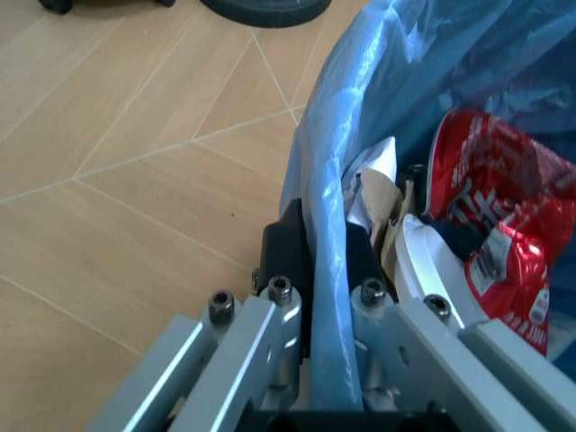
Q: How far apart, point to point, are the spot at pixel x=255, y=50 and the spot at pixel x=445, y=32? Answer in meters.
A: about 0.607 meters
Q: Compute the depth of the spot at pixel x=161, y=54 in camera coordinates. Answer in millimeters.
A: about 638 millimeters
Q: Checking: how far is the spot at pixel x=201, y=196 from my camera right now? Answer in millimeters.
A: about 501 millimeters
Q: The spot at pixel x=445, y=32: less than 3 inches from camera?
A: no
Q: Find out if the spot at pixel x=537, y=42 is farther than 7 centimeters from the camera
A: yes
